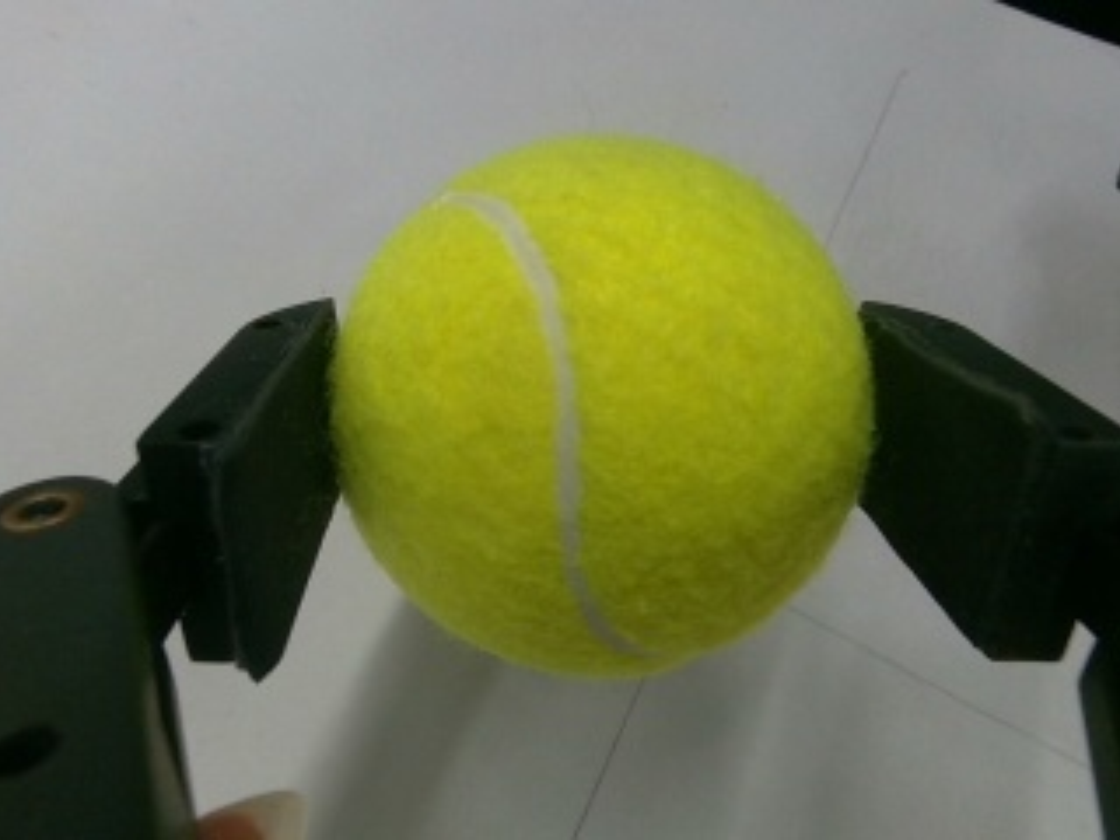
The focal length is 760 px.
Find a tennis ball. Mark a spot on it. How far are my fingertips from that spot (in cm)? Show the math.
Where the fingertips would meet: at (579, 387), depth ≈ 10.8 cm
Tennis ball: at (600, 376), depth ≈ 7.5 cm
Ahead = object depth - fingertip depth = 7.5 - 10.8 = -3.3 cm
Right of the fingertips ≈ 0.1 cm
Down from the fingertips ≈ 0.0 cm
Distance = sqrt(ahead^2 + right^2 + down^2) = sqrt((-3.3)^2 + 0.1^2 + 0.0^2) = 3.3 cm
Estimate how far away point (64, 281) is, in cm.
16.8
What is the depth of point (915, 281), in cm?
20.4
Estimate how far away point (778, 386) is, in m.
0.078
